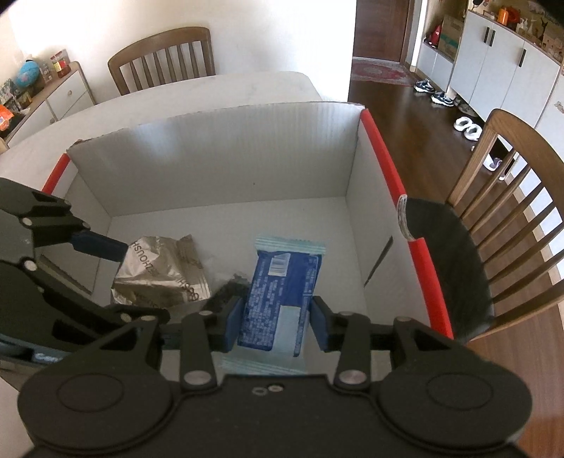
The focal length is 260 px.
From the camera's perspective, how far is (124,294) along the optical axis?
0.174 m

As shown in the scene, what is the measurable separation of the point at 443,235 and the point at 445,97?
1.993 metres

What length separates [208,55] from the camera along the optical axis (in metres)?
0.849

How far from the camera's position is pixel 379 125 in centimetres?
158.3

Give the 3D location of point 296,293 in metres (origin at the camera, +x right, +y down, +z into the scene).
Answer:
(0.011, 0.030, 0.147)

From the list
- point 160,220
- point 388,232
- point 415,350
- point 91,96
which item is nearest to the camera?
point 415,350

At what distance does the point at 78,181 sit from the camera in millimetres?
203

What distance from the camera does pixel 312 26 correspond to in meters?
0.821

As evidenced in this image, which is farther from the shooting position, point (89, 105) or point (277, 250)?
point (89, 105)

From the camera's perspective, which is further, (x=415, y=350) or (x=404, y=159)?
(x=404, y=159)

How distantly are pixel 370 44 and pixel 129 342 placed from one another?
305.7 centimetres

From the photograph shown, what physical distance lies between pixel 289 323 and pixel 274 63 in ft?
3.873

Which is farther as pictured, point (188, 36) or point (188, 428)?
point (188, 36)

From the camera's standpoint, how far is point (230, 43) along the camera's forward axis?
2.854 feet

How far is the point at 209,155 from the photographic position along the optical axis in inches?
8.47

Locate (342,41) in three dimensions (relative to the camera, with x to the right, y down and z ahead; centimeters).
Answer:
(28.9, -87.1, 87.6)

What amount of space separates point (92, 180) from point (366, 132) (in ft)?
0.854

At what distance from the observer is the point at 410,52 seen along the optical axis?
6.506 feet

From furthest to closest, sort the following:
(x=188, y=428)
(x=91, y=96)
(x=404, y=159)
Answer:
1. (x=404, y=159)
2. (x=91, y=96)
3. (x=188, y=428)

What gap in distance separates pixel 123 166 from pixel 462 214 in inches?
31.05

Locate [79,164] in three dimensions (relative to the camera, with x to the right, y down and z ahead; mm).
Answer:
(-194, -75, 197)

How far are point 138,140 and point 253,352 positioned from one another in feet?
0.627

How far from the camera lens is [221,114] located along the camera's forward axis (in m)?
0.183
